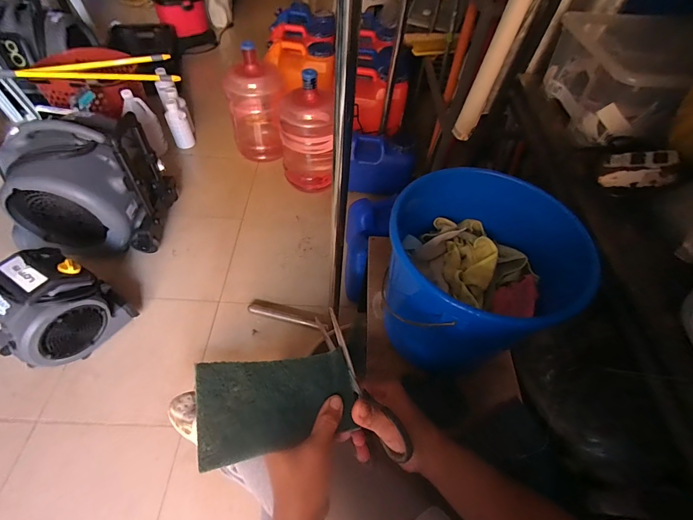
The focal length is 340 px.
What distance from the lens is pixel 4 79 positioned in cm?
146.6

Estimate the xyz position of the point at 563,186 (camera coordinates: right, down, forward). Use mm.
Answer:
(373, -126, 581)

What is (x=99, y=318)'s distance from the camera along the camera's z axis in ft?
3.269

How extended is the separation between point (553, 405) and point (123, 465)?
3.424 feet

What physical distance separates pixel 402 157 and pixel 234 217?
2.471ft

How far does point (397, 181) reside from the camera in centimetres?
141.8

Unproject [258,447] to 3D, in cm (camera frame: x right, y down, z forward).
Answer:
(-7.6, 16.1, 28.9)

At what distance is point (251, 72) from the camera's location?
1.441 meters

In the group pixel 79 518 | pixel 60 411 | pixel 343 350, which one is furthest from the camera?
pixel 60 411

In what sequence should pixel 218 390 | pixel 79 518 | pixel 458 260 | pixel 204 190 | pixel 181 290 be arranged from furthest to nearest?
pixel 204 190, pixel 181 290, pixel 79 518, pixel 458 260, pixel 218 390

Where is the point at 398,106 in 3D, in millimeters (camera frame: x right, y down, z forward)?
(226, -669, 1472)

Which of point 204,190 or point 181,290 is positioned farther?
point 204,190

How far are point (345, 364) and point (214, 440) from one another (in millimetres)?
136

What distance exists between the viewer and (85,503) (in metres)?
0.836

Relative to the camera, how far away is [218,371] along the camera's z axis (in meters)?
0.295

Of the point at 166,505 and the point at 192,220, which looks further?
the point at 192,220

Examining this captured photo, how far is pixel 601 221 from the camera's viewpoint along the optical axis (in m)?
0.514

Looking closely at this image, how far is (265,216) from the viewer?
1.454 m

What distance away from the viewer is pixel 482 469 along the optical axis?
0.331m

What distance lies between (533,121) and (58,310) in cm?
121.4

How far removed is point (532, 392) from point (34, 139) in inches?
60.08

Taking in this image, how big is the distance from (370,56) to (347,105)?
4.560 ft

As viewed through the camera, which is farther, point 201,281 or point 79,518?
point 201,281
